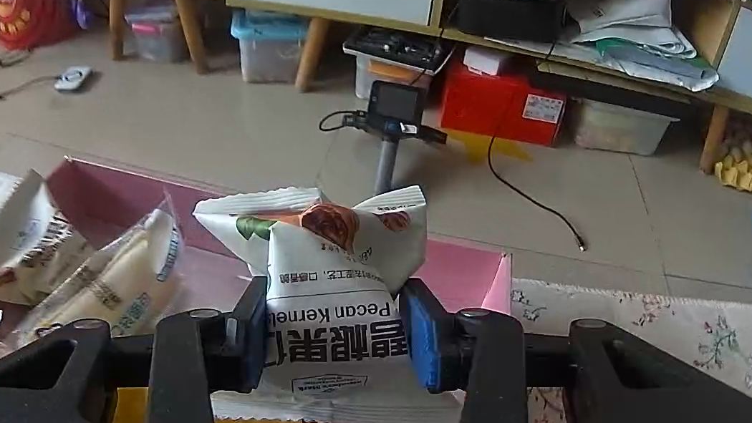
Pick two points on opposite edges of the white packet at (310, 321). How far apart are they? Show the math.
Physical span ≈ 5.4 cm
Edges: (309, 188), (312, 397)
Span in the image = √((312 − 309)² + (397 − 188)²) = 209 px
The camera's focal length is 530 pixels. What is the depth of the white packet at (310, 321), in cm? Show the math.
Distance from the camera = focal length × physical span / span in the image = 530 × 5.4 / 209 = 13.7 cm
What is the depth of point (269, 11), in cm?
96.3
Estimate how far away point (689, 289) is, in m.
0.720
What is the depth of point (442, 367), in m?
0.093
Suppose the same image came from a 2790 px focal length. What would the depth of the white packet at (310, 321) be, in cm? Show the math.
Distance from the camera = focal length × physical span / span in the image = 2790 × 5.4 / 209 = 72.1 cm
